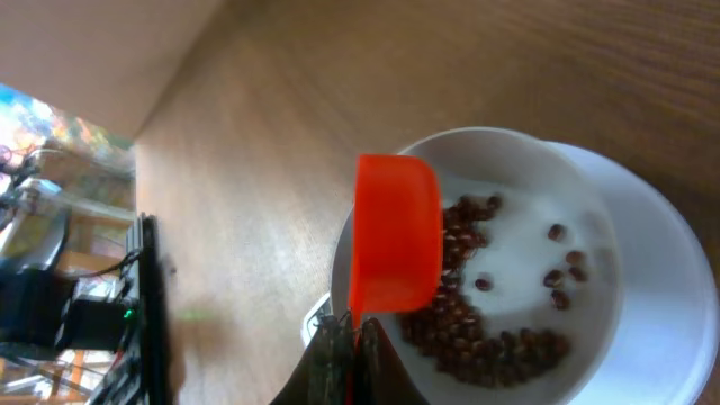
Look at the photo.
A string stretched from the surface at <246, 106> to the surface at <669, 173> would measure 18.6 inches.
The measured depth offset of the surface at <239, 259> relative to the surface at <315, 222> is 2.5 inches.
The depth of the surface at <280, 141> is 16.6 inches.
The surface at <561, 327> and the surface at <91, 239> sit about 96.7 inches from each other.
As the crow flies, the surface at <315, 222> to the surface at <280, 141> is 5.3 inches.
